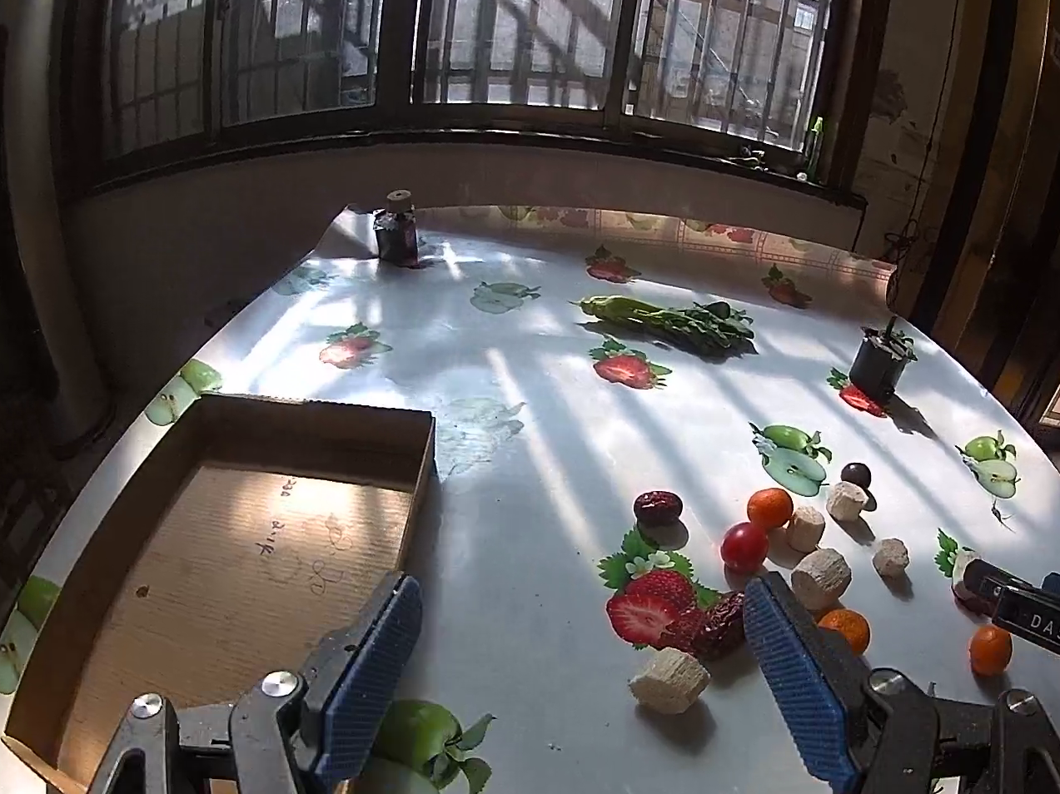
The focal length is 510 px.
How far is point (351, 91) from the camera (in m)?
1.126
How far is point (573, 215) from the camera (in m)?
0.691
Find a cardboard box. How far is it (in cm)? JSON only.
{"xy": [263, 518], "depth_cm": 28.0}
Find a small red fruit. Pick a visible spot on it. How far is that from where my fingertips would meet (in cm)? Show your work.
Where the fingertips would meet: at (582, 572), depth ~ 13.1 cm
Small red fruit: at (744, 548), depth ~ 29.1 cm
Ahead = object depth - fingertip depth = 29.1 - 13.1 = 16.0 cm
Right of the fingertips ~ 9.6 cm
Down from the fingertips ~ 3.1 cm
Distance = sqrt(ahead**2 + right**2 + down**2) = sqrt(16.0**2 + 9.6**2 + 3.1**2) = 18.9 cm
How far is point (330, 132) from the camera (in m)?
1.158
